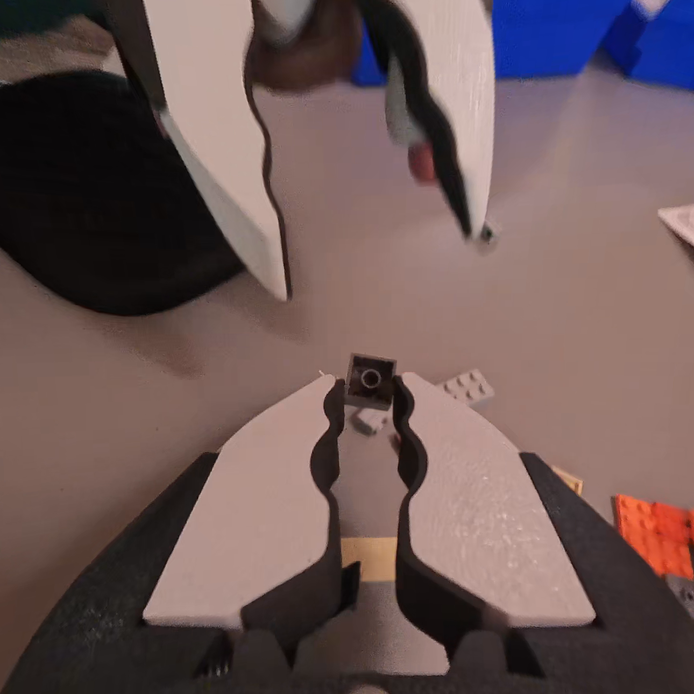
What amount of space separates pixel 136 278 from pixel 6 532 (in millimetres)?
114

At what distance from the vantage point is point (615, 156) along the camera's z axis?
0.39 meters

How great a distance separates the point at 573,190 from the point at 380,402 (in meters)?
0.30

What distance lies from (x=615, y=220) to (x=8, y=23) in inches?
14.79

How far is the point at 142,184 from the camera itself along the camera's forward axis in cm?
24.2

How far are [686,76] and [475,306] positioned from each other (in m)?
0.47

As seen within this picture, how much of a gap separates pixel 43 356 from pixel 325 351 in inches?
4.80

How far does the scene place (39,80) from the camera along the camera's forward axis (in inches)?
11.18

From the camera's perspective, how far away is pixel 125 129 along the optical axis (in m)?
0.27

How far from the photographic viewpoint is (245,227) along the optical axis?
0.13 metres

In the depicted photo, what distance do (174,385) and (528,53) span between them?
0.44 m

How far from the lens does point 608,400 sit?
0.743 feet

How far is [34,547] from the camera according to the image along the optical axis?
0.15 meters

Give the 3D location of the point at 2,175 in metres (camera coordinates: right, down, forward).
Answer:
(-0.164, -0.078, 0.231)

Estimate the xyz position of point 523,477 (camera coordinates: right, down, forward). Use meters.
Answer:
(0.036, 0.027, 0.083)

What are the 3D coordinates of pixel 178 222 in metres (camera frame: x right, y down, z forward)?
(-0.082, -0.058, 0.230)

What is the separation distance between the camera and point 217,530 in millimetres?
74

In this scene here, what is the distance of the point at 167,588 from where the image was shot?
0.209 ft
